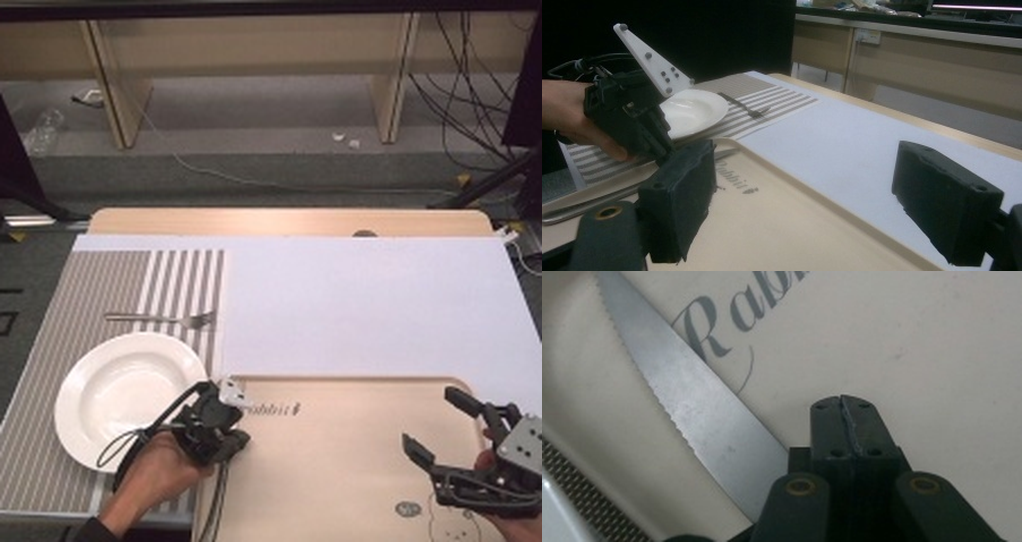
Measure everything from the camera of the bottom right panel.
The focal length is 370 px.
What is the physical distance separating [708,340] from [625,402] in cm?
3.1

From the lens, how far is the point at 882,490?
0.248 feet

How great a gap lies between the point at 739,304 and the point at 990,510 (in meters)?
0.102

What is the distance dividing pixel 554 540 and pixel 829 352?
8.5cm

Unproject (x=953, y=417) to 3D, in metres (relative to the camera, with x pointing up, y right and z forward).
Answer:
(-0.004, 0.054, 0.113)

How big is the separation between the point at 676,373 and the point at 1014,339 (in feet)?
0.363

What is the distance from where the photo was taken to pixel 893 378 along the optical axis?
11.5 centimetres

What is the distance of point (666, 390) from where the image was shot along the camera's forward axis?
0.379ft

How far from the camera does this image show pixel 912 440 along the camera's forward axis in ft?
0.368

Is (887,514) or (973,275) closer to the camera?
(887,514)

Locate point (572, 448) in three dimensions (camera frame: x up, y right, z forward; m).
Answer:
(-0.012, -0.060, 0.110)

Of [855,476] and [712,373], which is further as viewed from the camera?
[712,373]

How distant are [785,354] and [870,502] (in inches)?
2.27

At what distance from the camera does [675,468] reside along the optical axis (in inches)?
4.38

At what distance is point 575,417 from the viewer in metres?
0.113

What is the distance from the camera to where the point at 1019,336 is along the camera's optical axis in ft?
0.384

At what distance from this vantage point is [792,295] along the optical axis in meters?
0.121

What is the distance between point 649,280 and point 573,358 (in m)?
0.034

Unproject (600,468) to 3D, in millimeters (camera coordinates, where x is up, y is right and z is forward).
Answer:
(-18, -52, 111)

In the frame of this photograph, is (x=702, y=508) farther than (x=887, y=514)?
Yes

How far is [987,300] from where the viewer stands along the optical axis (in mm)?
119
